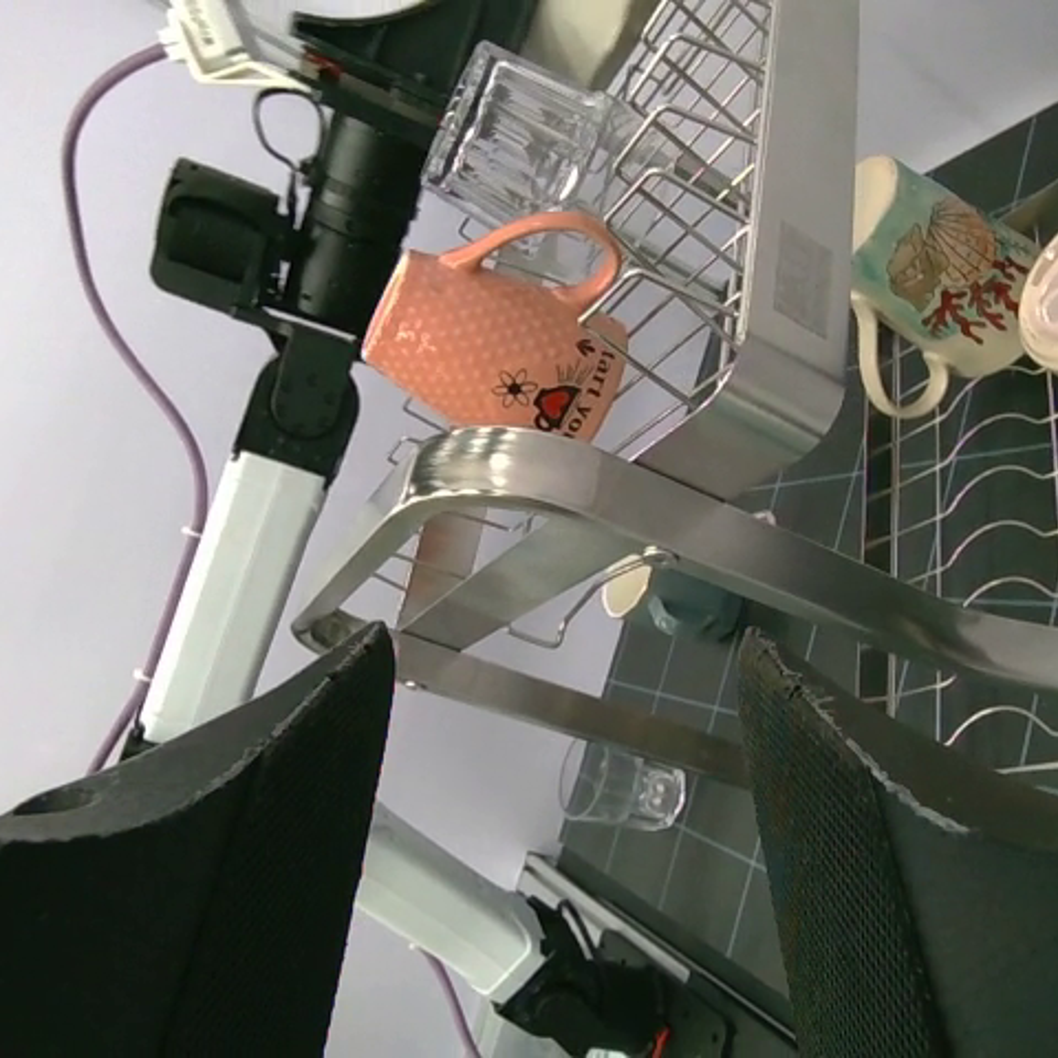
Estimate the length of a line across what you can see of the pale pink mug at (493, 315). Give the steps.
Physical span ≈ 9.1 cm
Opposite edges: (381, 302), (624, 331)
Apparent span = √((624 - 381)² + (331 - 302)²) = 245 px
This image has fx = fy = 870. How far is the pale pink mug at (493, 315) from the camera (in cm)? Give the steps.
Distance = focal length · physical span / apparent span = 870 · 9.1 / 245 = 32.3 cm
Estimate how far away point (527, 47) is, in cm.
41.3
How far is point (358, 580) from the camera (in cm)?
27.0
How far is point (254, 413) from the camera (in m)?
0.47
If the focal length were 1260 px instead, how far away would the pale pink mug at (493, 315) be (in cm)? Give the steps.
Distance = focal length · physical span / apparent span = 1260 · 9.1 / 245 = 46.8 cm
